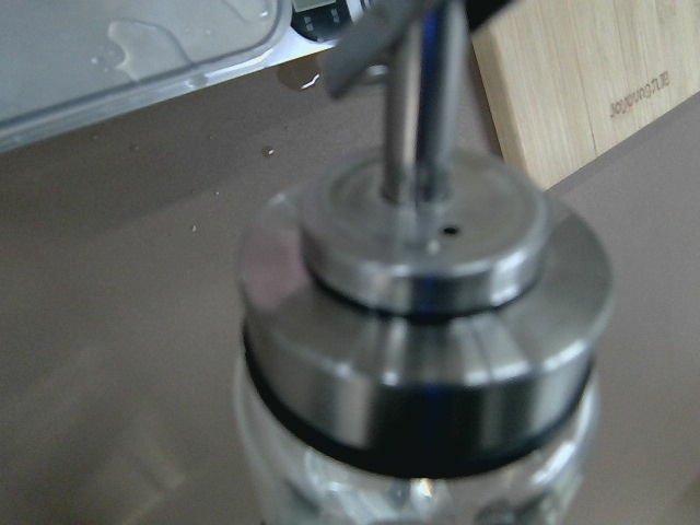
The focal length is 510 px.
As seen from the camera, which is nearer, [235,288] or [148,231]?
[148,231]

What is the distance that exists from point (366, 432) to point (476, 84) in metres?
0.219

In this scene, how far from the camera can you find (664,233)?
419mm

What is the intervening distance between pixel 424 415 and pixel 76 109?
0.499 ft

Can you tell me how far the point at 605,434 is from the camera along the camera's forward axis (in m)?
0.423

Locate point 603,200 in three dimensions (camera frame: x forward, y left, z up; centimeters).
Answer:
(37.3, -18.6, 4.4)

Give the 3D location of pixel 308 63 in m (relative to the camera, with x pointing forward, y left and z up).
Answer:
(0.245, 0.021, 0.095)

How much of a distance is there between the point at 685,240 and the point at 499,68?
271mm

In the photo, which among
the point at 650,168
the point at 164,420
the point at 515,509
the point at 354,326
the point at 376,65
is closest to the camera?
the point at 376,65

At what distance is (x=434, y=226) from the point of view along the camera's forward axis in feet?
0.572

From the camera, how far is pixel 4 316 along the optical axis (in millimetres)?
199

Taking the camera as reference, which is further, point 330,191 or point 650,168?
point 650,168

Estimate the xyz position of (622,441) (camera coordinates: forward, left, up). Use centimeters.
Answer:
(43.8, -23.6, -15.7)

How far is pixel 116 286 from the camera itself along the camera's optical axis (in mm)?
218

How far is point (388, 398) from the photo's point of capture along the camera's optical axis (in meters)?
0.157

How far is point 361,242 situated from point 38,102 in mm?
114

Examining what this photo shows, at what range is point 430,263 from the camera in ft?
0.532

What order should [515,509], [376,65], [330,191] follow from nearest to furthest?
[376,65], [330,191], [515,509]

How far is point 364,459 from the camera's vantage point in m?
0.169

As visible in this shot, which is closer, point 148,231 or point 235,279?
point 148,231

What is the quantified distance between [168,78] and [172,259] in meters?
0.081

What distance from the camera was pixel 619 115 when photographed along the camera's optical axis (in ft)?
1.118

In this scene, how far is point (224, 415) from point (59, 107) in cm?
15.7
